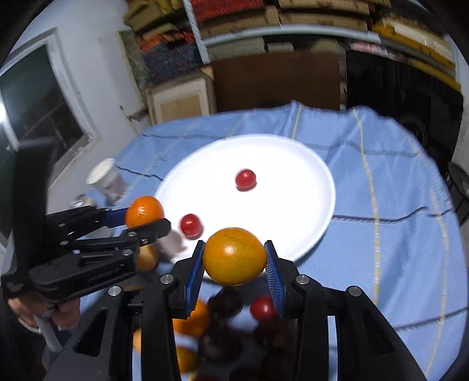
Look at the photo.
Judging by the photo, is the paper cup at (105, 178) more to the left or more to the right than the white oval plate at (289, 208)?
A: right
B: left
B: left
If the paper cup stays put, which way does the red cherry tomato at (246, 178) go to reach it, right or left?
A: right
B: left
B: left
Is the red cherry tomato at (246, 178) less than 6 cm in width?
A: No
B: Yes
B: Yes
